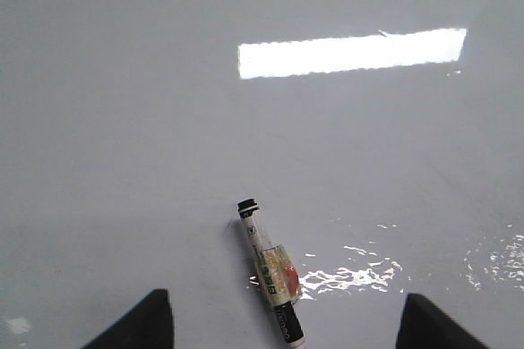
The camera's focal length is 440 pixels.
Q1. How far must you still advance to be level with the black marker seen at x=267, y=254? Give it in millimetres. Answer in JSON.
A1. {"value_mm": 187}

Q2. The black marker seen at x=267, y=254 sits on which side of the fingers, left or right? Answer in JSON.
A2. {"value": "left"}

